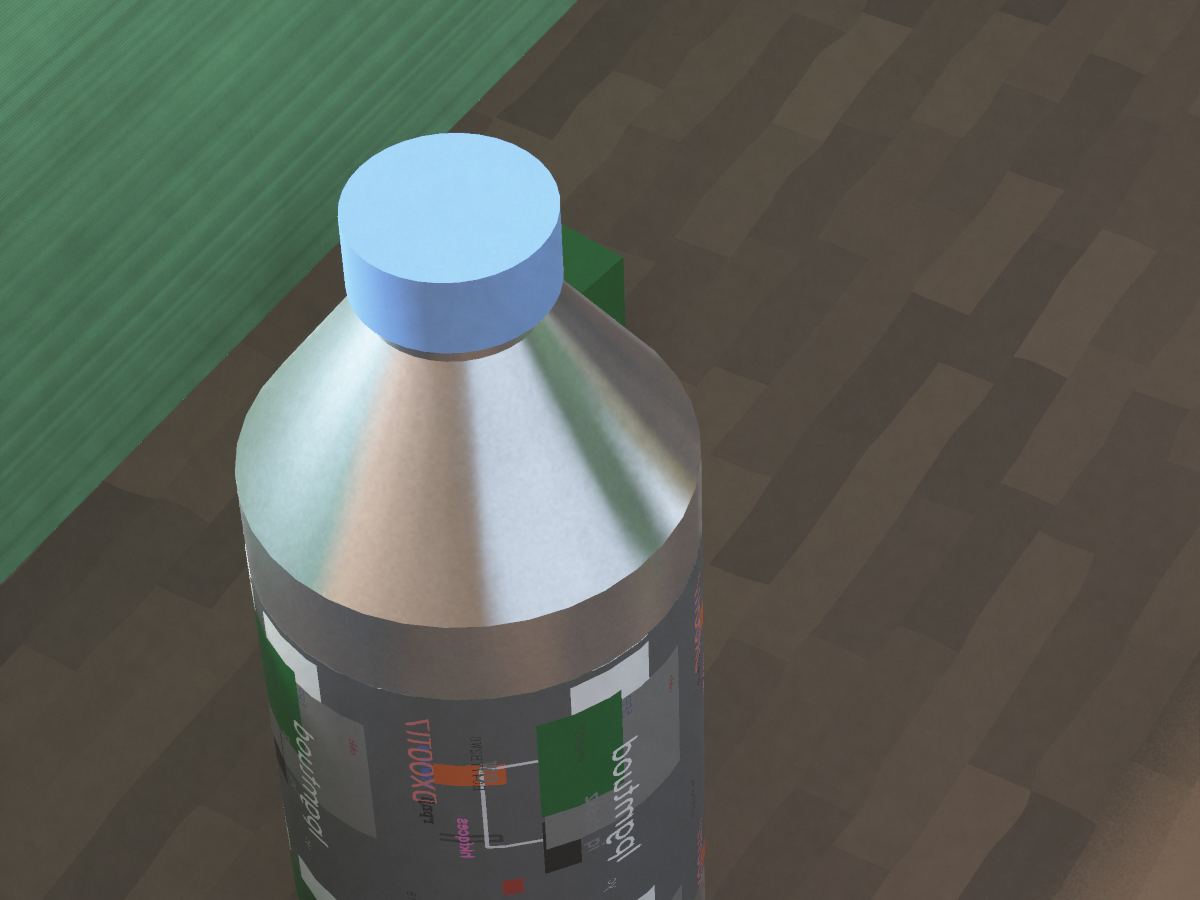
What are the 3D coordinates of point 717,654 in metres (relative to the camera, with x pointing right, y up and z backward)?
(0.021, -0.036, -0.621)

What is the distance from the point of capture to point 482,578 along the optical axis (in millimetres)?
481

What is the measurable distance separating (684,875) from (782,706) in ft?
0.212

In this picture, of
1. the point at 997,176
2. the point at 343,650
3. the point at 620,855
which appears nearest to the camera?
the point at 343,650

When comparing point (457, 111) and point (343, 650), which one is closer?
point (343, 650)

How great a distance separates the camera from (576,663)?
494 mm

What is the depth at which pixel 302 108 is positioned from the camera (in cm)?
66.6

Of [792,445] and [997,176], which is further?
[997,176]

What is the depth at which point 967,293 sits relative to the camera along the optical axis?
0.683 meters

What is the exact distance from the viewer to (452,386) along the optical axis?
475mm

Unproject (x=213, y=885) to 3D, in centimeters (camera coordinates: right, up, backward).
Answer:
(-6.5, -7.3, -58.9)

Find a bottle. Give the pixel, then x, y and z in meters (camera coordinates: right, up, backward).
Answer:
(477, 560), at (-0.017, -0.015, -0.481)

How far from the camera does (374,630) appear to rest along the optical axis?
1.598ft

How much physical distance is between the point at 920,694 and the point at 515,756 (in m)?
0.129

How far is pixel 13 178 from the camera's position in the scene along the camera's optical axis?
0.591 meters

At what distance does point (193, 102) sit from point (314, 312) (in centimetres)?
6.6

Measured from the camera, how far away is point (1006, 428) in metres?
0.658

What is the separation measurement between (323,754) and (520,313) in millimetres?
84
